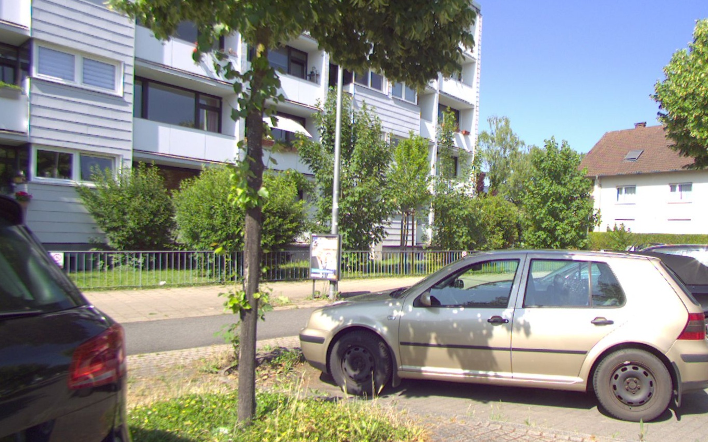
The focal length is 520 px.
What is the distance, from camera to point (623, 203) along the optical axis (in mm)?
42519

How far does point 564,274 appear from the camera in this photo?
5.11m

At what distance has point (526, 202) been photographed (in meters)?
27.1

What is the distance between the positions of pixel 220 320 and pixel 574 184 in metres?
22.5

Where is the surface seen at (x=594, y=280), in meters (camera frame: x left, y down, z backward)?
(-2.35, 0.56, -4.87)

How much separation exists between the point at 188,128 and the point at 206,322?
10.8 metres

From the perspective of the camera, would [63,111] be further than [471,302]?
Yes

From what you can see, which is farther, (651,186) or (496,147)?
(496,147)

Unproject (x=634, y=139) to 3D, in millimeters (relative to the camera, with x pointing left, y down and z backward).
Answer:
(-25733, -7152, -45906)

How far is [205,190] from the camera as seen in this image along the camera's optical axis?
43.4 ft

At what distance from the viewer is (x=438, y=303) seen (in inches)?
192

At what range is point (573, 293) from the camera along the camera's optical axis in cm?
510

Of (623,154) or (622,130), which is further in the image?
(622,130)

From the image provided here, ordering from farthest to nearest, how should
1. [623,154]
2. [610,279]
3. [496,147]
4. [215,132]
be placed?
[496,147], [623,154], [215,132], [610,279]

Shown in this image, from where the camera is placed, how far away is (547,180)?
26055mm

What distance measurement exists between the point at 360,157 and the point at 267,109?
11.8 m

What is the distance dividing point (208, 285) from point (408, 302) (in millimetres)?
8282

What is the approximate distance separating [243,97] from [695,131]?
32.6 feet

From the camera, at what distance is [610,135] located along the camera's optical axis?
161 feet

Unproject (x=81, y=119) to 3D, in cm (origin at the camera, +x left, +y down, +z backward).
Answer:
(751, -268, -1503)

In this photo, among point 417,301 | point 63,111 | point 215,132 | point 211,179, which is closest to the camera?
point 417,301

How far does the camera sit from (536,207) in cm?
2710

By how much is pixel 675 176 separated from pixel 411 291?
42.5m
